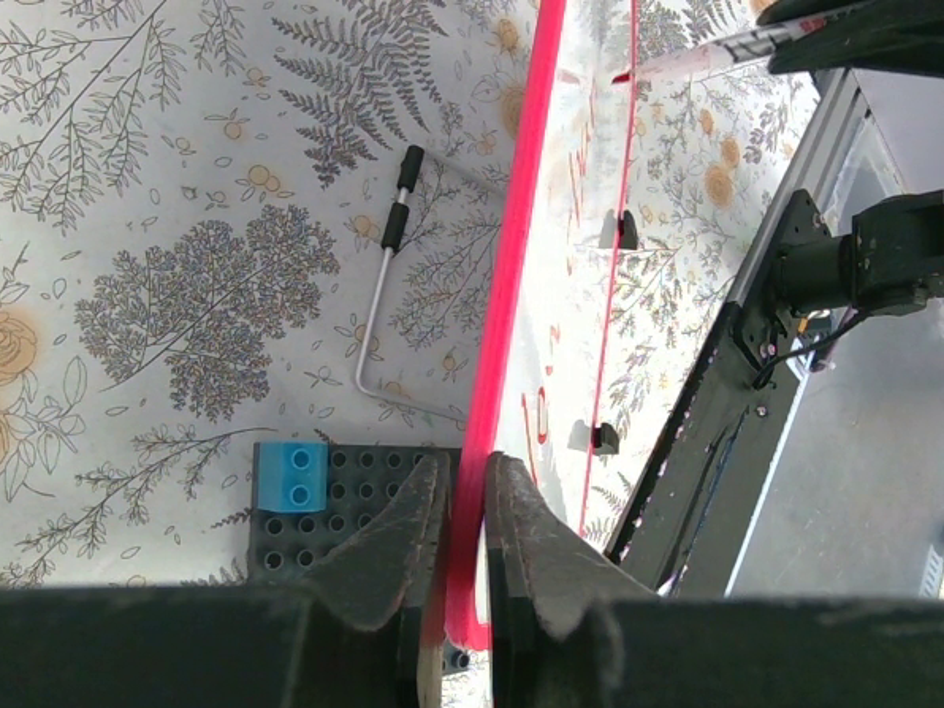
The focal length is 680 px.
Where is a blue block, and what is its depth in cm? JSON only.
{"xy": [292, 463], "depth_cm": 31.5}
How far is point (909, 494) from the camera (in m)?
0.785
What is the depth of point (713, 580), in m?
0.545
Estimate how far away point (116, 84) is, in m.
0.305
